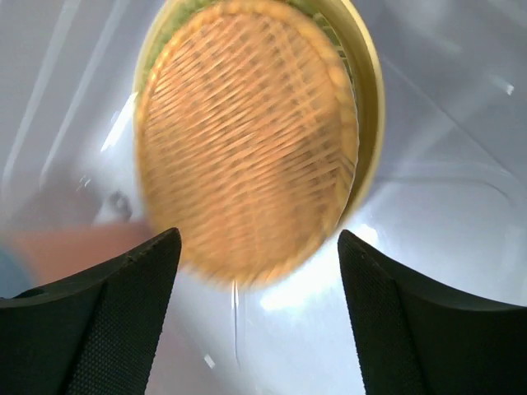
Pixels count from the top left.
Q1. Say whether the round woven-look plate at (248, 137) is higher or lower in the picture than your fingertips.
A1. higher

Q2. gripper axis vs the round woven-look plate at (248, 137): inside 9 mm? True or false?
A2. false

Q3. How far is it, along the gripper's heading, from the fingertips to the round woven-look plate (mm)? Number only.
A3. 90

